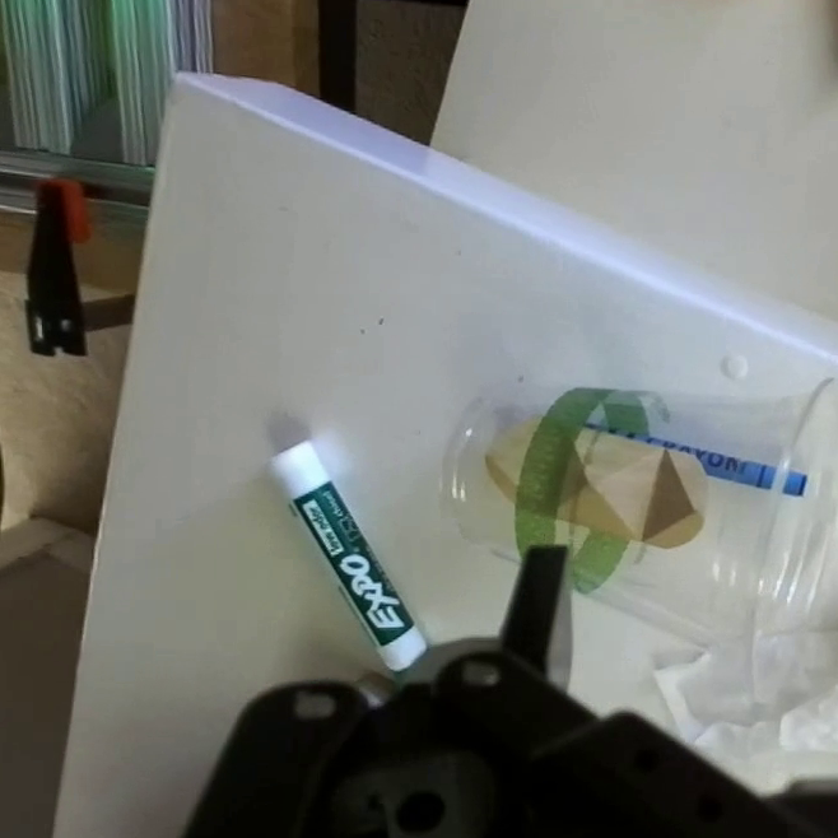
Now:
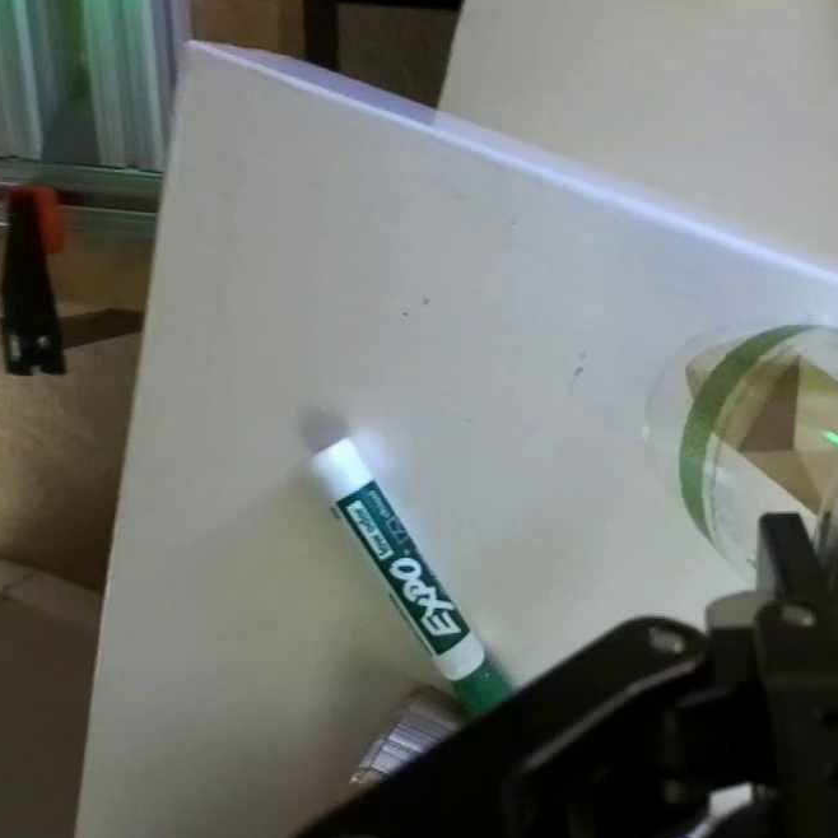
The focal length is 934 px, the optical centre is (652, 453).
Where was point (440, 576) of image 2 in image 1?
[387, 573]
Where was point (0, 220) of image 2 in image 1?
[31, 209]
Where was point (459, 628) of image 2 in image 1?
[402, 622]
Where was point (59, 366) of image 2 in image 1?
[80, 348]
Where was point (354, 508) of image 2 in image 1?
[309, 507]
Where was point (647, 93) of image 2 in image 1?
[634, 121]
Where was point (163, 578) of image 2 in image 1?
[142, 558]
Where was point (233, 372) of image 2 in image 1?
[209, 375]
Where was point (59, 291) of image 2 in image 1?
[82, 277]
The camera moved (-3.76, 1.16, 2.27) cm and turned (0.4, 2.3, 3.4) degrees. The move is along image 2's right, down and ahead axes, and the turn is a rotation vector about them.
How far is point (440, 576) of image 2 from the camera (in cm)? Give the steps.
In image 1: (387, 573)
Lens distortion: small
Without the rotation = (387, 573) rotated by (-0.4, -2.3, -3.4) degrees = (354, 598)
Disparity in x = 354 − 440 = -86 px
Pixels from centre = 354 − 652 = -298 px
Depth = (focal length × move right − pixels from centre × move ahead) / disparity = (934 × (-3.76) − (-298) × 2.27) / (-86) = (-3511.84 − (-676.46)) / (-86) = -2835.38 / (-86) = 33.0 cm
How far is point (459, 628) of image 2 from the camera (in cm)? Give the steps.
In image 1: (402, 622)
Lens distortion: small
Without the rotation = (402, 622) rotated by (-0.4, -2.3, -3.4) degrees = (372, 647)
Disparity in x = 372 − 459 = -87 px
Pixels from centre = 372 − 652 = -280 px
Depth = (focal length × move right − pixels from centre × move ahead) / disparity = (934 × (-3.76) − (-280) × 2.27) / (-87) = (-3511.84 − (-635.6)) / (-87) = -2876.24 / (-87) = 33.1 cm
